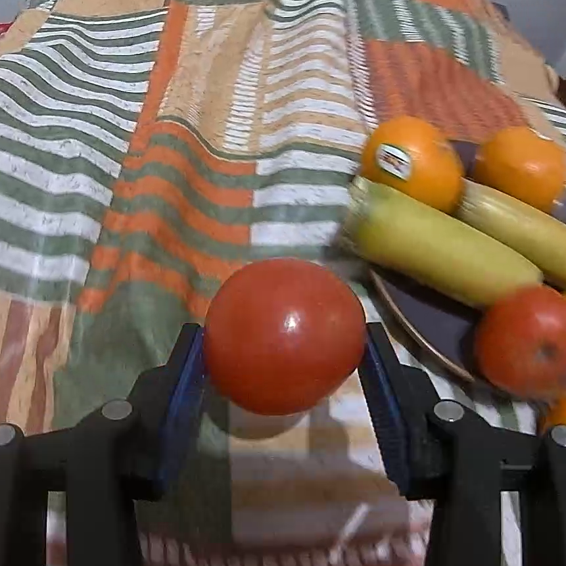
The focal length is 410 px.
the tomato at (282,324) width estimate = 42 mm
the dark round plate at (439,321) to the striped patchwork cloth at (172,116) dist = 186 mm
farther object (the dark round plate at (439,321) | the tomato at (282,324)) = The dark round plate
